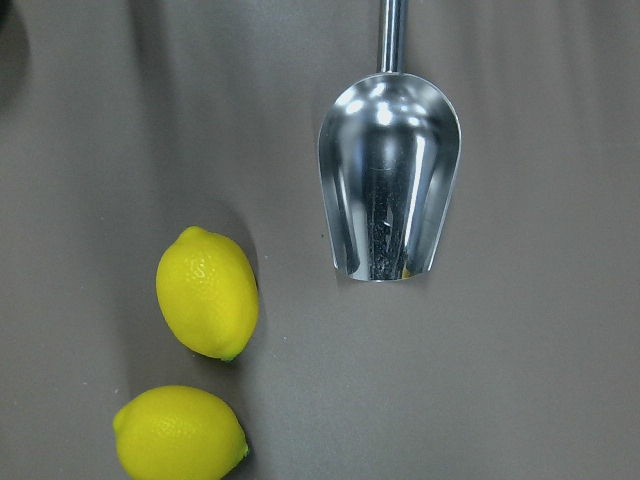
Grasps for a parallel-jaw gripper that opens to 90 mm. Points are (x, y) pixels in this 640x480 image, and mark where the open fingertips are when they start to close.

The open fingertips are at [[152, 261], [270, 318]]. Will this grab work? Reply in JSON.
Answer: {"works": true}

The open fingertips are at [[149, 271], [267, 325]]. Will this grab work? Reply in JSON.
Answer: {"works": true}

